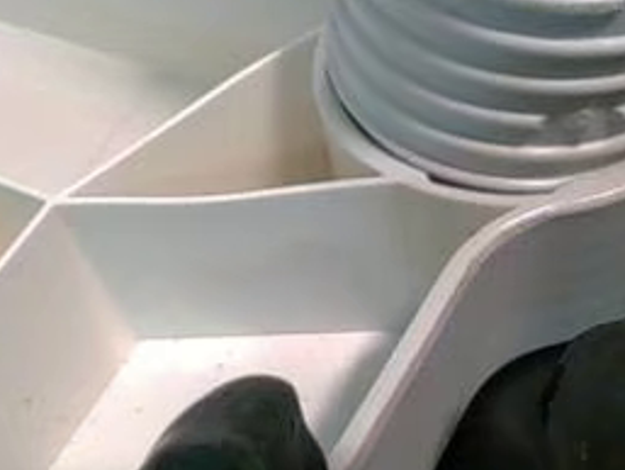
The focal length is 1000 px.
viewer distance to pixel [460, 20]: 101 millimeters
pixel [397, 13] camera range: 105 millimeters
pixel [66, 239] camera depth: 136 millimeters
pixel [385, 210] observed depth: 121 millimeters
pixel [40, 64] to pixel [526, 152] straight line: 116 millimeters
pixel [40, 64] vs pixel [604, 310] farther: Pixel [40, 64]
viewer distance to pixel [526, 152]: 110 millimeters
